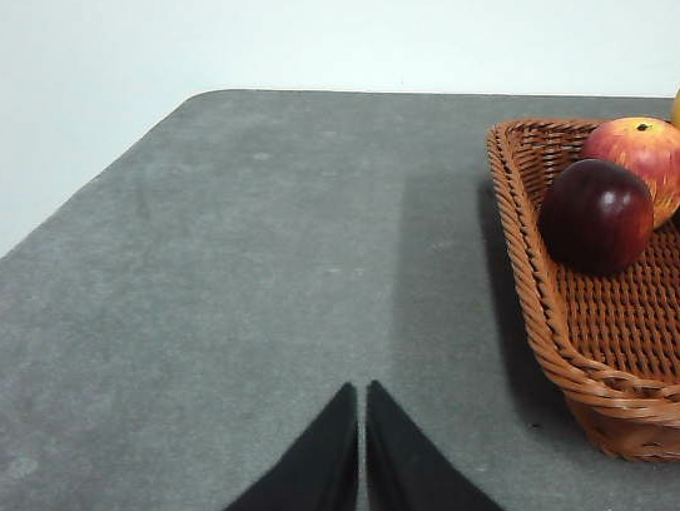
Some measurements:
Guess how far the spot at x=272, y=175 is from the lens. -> 50.0 centimetres, roughly.
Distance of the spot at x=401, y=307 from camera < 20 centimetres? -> no
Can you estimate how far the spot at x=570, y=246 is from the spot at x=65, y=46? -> Approximately 64.7 centimetres.
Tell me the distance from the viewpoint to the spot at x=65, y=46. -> The spot at x=65, y=46 sits about 70.6 centimetres away.
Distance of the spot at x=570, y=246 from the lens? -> 33.1 centimetres.
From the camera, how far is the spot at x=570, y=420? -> 26.0 centimetres.
